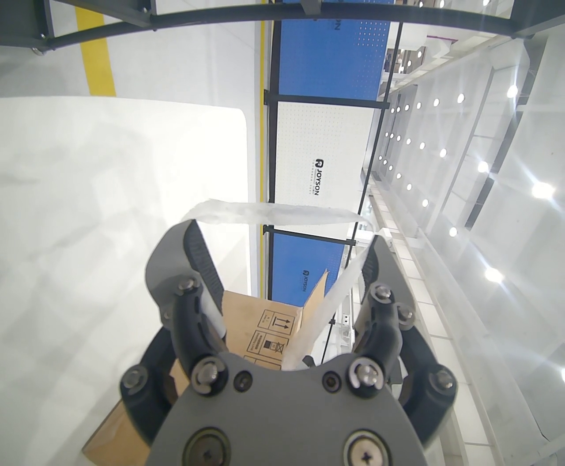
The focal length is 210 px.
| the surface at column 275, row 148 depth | 89 inches. |
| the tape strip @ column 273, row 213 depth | 5 inches. |
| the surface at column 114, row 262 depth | 7 inches. |
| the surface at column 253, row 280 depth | 107 inches. |
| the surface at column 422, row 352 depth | 3 inches. |
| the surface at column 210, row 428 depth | 2 inches. |
